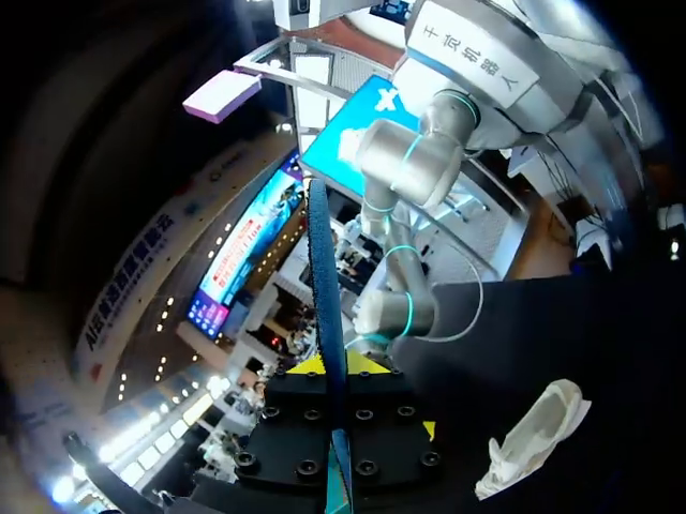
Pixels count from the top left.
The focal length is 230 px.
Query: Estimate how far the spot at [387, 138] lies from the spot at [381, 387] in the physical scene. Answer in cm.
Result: Somewhere around 36.2 centimetres.
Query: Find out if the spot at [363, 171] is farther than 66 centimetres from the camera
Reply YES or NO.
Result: NO
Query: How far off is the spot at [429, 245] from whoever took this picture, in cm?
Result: 376.2 centimetres, roughly.
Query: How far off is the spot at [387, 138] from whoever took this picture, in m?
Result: About 0.329 metres.
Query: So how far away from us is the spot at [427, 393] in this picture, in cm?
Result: Close to 60.6 centimetres.
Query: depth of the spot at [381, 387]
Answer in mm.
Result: I'd estimate 77 millimetres.
